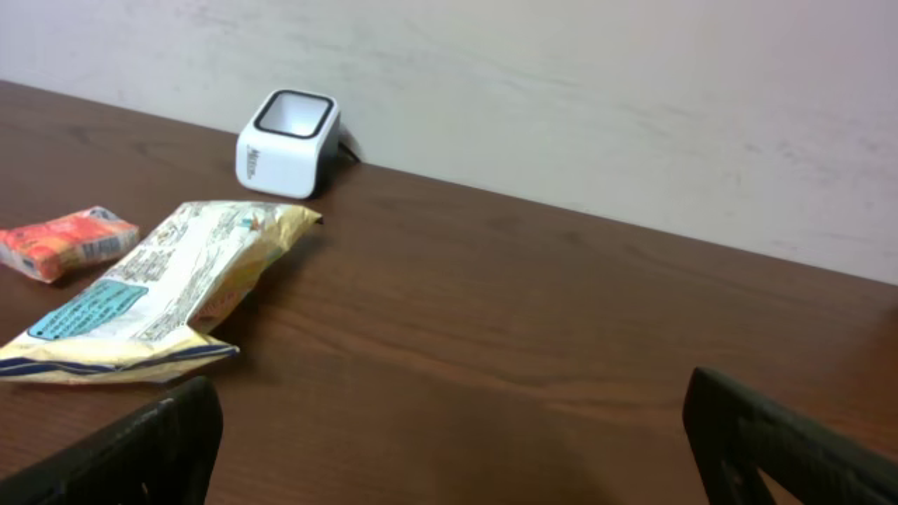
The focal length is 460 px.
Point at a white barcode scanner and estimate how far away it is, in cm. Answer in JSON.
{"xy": [288, 143], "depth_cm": 47.9}
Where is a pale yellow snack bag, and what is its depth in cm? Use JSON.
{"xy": [148, 286], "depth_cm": 29.7}
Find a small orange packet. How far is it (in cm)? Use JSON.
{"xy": [63, 241], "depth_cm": 32.1}
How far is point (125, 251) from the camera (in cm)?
34.9
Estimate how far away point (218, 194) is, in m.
0.485
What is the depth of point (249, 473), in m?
0.241
